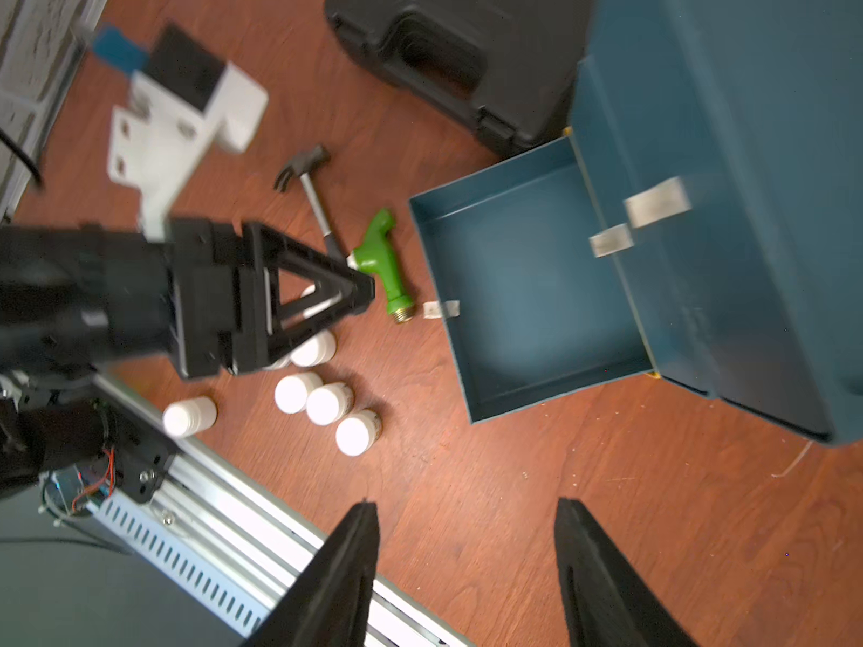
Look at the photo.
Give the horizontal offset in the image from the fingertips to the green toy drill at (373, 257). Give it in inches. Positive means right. -3.8
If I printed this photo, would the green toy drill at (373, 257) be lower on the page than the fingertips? no
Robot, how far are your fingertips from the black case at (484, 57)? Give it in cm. 31.4
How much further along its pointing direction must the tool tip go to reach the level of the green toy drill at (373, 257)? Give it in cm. 27.0
